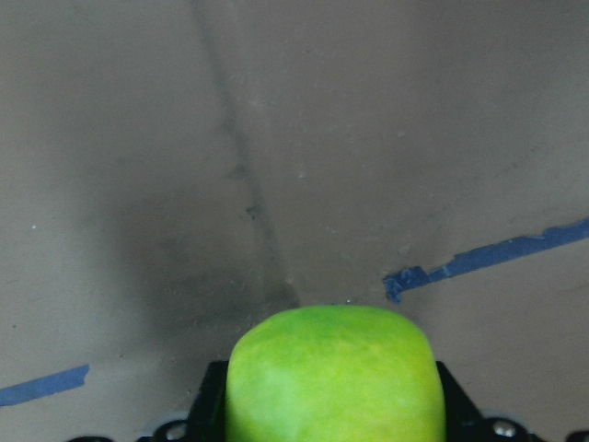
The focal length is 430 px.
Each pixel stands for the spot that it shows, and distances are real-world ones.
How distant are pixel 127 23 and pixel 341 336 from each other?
0.15 m

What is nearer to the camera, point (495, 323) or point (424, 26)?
point (424, 26)

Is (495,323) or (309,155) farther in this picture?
(495,323)

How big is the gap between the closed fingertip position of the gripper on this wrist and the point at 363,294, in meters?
0.05

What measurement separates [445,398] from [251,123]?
0.414 feet

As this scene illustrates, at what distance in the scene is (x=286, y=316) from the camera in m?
0.14

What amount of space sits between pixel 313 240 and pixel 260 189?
0.110 feet

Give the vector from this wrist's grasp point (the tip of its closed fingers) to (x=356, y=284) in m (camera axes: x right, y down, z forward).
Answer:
(0.015, -0.029, 0.039)

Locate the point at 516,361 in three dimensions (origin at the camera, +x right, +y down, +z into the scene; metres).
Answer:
(0.109, 0.070, 0.211)

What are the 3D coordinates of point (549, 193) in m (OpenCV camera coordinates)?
(0.113, -0.012, 0.191)

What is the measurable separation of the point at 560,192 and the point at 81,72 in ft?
0.70

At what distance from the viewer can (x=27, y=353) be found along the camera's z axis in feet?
0.67

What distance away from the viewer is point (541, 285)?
0.662 ft

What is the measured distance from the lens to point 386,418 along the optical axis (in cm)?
12.0

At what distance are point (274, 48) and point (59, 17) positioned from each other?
0.09 m

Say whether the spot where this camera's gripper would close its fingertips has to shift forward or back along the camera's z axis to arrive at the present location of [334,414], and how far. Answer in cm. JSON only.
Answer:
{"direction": "back", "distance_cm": 4.1}

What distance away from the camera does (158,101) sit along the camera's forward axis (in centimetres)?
17.8

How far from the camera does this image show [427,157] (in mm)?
186

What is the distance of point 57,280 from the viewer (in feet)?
0.64

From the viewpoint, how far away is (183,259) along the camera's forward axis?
195 mm

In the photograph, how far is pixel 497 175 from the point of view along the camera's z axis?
18.9 cm

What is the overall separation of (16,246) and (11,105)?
0.06m

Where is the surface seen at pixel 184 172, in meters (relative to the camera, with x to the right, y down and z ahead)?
(-0.050, -0.021, 0.185)

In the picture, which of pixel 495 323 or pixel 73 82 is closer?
pixel 73 82

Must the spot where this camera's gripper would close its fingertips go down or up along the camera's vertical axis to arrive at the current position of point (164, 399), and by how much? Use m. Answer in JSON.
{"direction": "down", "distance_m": 0.030}
